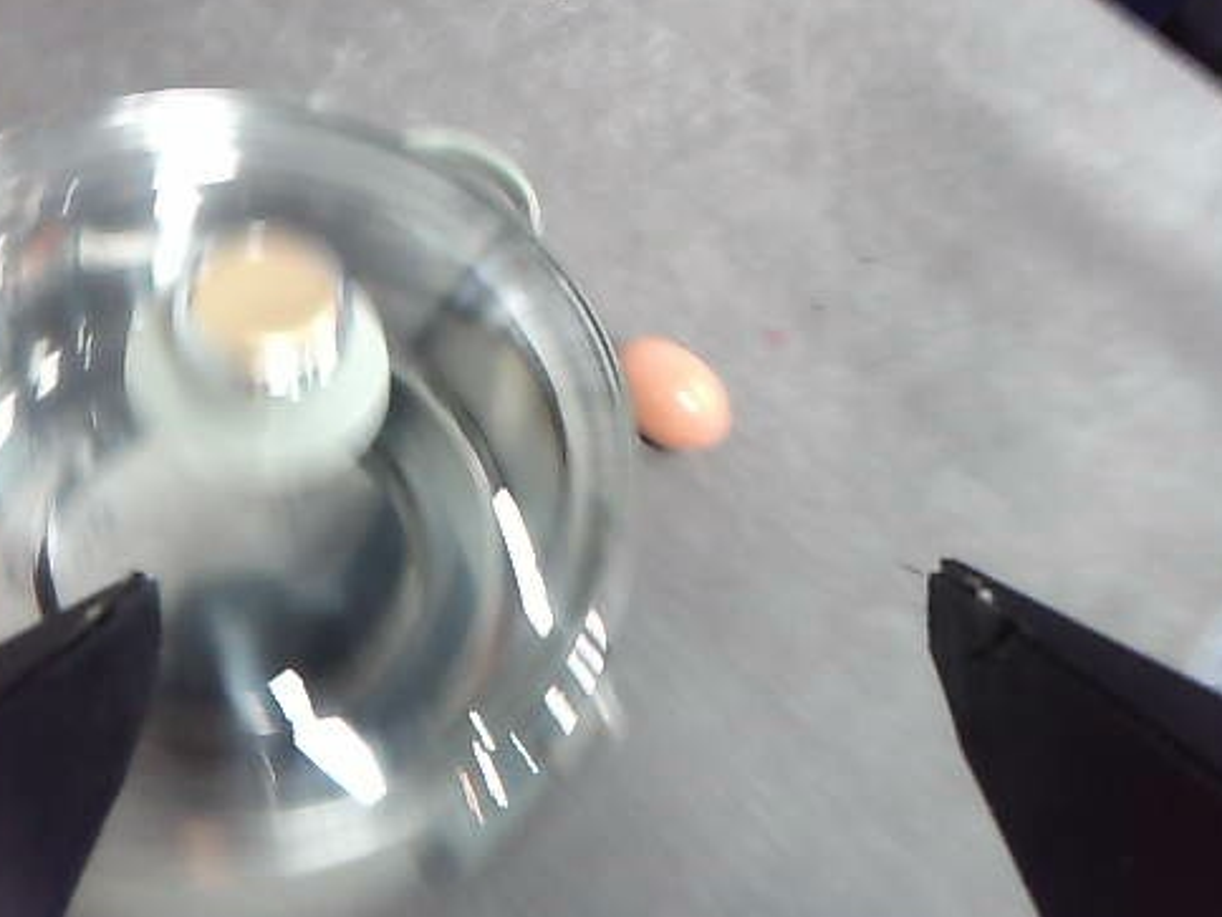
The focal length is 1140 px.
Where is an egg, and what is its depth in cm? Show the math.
Pixel: (682, 397)
Edges: (665, 339), (692, 447)
Apparent span = √((692 − 665)² + (447 − 339)²) = 111 px
True span ≈ 5.2 cm
Depth = focal length × true span ÷ apparent span = 1140 × 5.2 ÷ 111 = 53.4 cm
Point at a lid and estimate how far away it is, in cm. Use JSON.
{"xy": [251, 352], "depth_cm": 29.2}
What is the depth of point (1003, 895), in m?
0.463
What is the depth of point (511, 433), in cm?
42.0
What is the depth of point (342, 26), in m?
0.637
